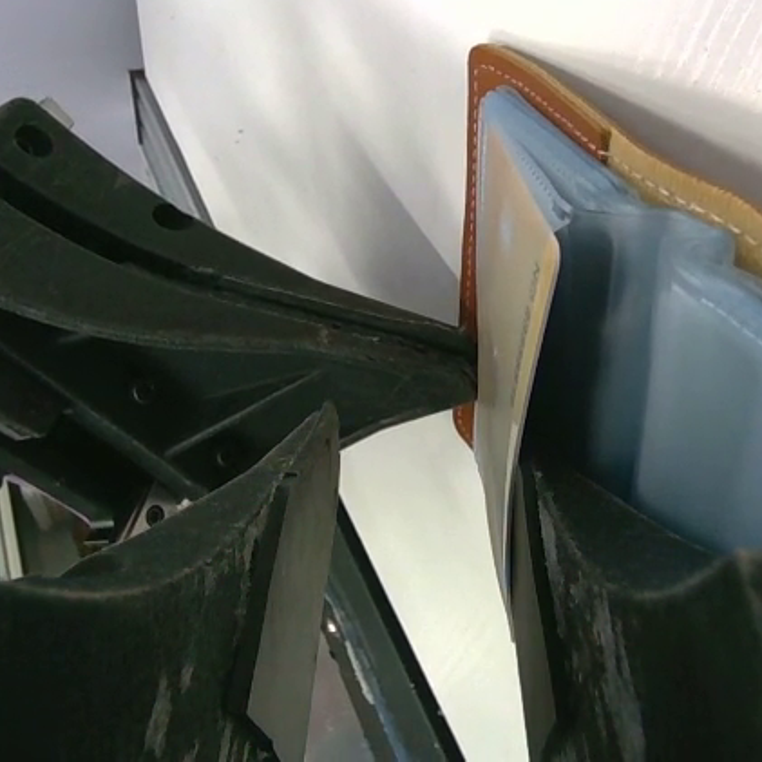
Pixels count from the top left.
Going by the photo, to move the card holder located at (688, 386) to where the gold VIP card located at (516, 236) is, would you go right or left?
left

Which way does the card holder located at (688, 386) have to go in the picture to reach the gold VIP card located at (516, 236)? Up or down?
up

